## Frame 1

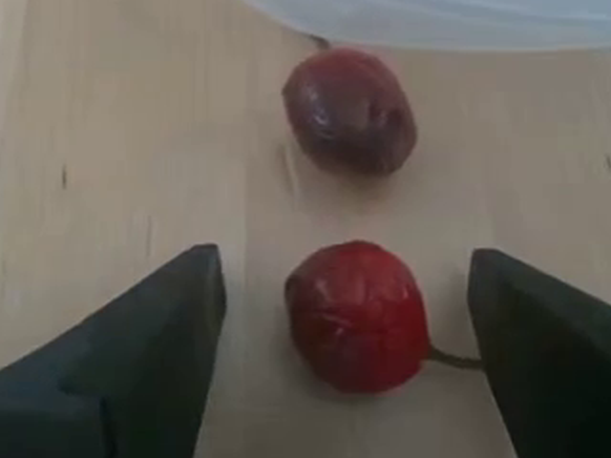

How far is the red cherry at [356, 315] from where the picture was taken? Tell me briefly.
Estimated at 3.8 inches.
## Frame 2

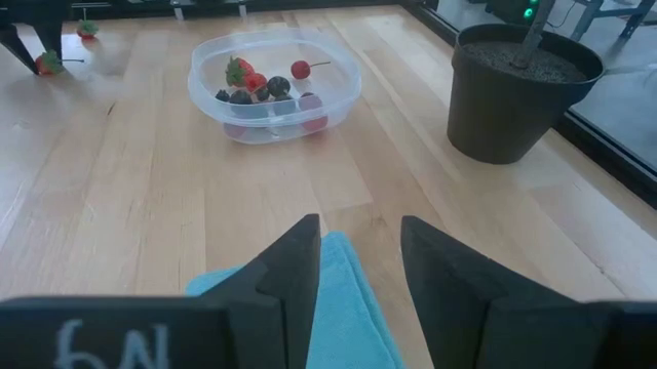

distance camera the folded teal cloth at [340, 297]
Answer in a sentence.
I'd estimate 7.8 inches.
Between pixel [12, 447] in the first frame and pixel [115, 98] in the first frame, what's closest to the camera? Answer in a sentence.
The nearer one is pixel [12, 447] in the first frame.
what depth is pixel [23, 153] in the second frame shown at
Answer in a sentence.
It's about 12.2 inches away.
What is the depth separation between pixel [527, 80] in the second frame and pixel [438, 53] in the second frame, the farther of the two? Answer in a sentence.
The gap is 9.7 inches.
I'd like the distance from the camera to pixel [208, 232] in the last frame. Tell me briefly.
10.0 inches, roughly.
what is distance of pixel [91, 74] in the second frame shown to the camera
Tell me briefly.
Maybe 16.5 inches.
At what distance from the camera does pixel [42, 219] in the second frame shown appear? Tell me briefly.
Maybe 10.1 inches.
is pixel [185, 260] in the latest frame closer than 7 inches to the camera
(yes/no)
No.
